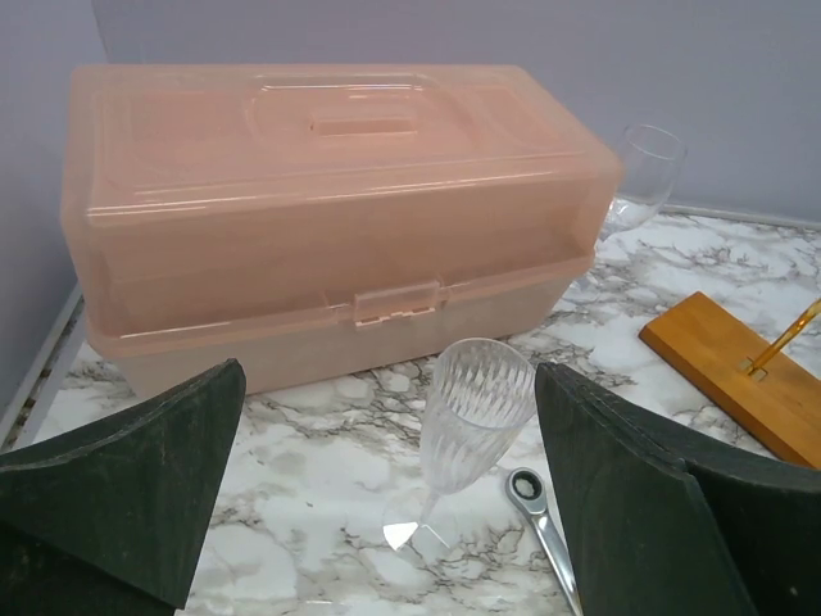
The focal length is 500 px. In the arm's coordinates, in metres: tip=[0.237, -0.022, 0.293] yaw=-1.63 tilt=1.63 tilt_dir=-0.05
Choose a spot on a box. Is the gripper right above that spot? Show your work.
Box: at (309, 223)
Spot straight below the gripper: (341, 611)
Offset right in the image ≈ -0.049 m
Offset up in the image ≈ 0.179 m
Image right, in the arm's axes = (cos(yaw), sin(yaw)) = (cos(-1.63), sin(-1.63)) = (-0.059, -0.998)
Image up, in the arm's axes = (-sin(yaw), cos(yaw)) = (0.998, -0.059)
Move = offset right × image right + offset up × image up = -0.049 × (-0.059, -0.998) + 0.179 × (0.998, -0.059) = (0.182, 0.038) m
New position = tip + move = (0.237, -0.022) + (0.182, 0.038) = (0.419, 0.016) m
Length of the move = √(0.182² + 0.038²) = 0.186 m
Lined up (within 0.02 m)? 0.186 ≥ 0.02, so no
